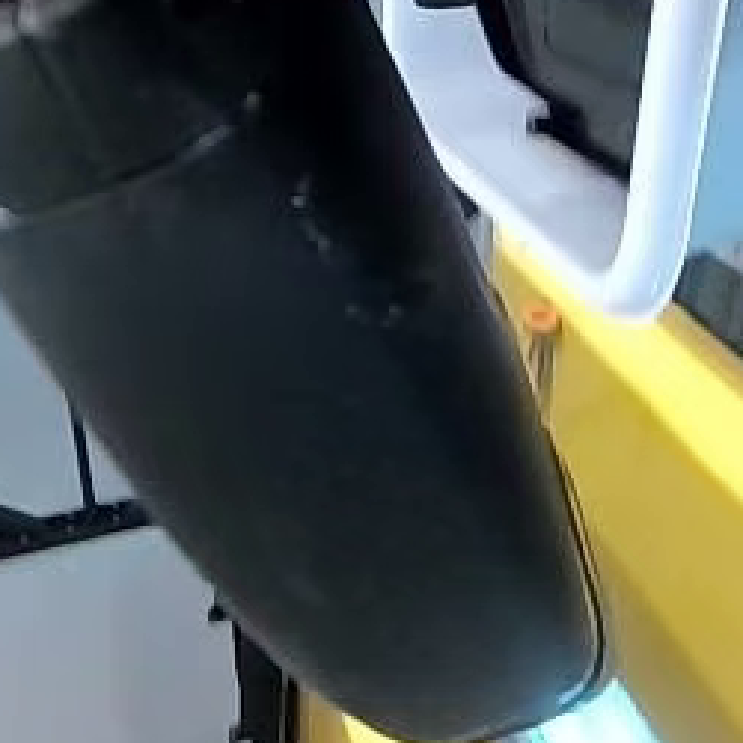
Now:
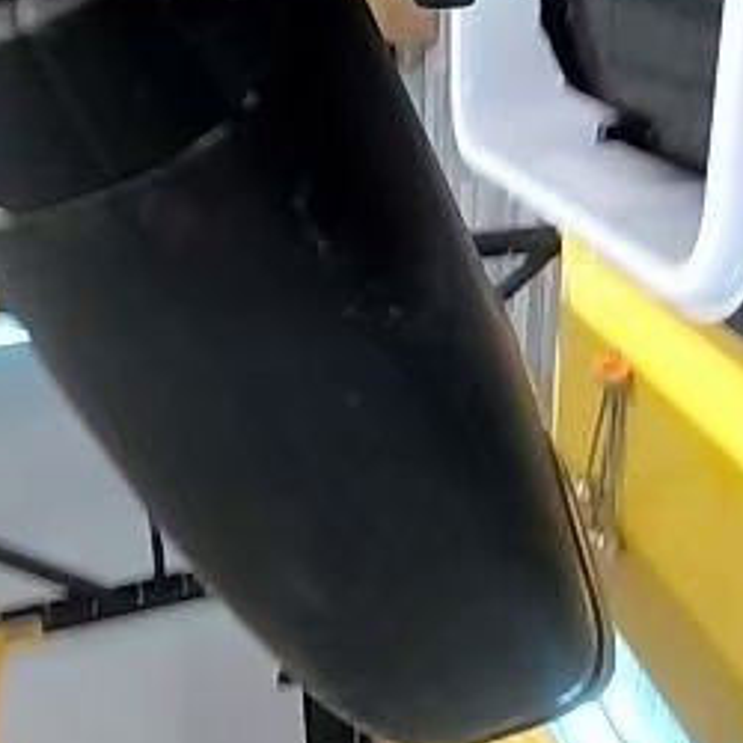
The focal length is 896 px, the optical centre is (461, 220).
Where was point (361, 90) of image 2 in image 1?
on the gripper
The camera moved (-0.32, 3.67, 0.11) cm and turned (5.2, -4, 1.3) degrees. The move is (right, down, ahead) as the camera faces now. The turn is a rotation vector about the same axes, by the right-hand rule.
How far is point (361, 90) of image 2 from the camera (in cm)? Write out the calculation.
In image 1: it moves with the camera, so can't triangulate
Estimated depth ≈ 6.2 cm
